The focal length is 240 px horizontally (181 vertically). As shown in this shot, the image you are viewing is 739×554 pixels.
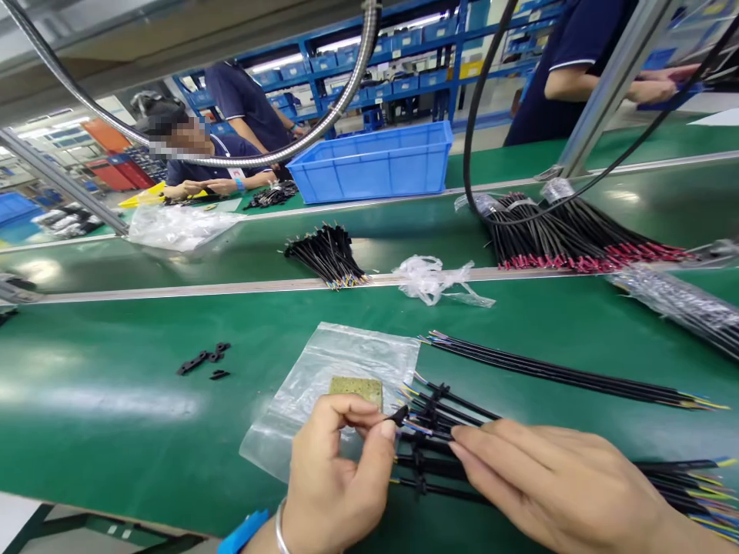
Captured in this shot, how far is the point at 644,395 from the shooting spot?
0.300 meters

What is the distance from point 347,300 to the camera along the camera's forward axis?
0.446m

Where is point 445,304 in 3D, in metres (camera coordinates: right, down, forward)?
(0.122, 0.060, 0.422)

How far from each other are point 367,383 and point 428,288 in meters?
0.202

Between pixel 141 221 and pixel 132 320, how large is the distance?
527mm

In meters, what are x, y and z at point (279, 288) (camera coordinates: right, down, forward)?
(-0.193, 0.032, 0.492)

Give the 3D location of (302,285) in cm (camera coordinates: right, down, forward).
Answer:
(-14.4, 2.3, 49.8)

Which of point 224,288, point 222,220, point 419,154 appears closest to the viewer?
point 224,288

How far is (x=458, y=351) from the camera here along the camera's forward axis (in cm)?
35.0

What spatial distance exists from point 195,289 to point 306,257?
0.927 feet

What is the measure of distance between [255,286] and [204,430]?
0.330m

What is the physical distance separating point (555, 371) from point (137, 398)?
58.3cm

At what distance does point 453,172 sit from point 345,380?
59.89 inches

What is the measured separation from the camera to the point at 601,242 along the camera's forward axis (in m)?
0.489

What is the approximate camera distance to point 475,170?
1453mm

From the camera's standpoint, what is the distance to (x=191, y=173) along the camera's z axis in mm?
1001

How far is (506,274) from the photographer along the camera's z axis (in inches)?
18.04

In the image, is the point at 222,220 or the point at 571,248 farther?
the point at 222,220

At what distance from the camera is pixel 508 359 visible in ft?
1.091

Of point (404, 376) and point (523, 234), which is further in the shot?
point (523, 234)

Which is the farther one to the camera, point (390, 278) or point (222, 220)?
point (222, 220)

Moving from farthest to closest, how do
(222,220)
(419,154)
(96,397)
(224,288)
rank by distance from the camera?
(222,220)
(419,154)
(224,288)
(96,397)

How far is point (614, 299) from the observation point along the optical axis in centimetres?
41.9
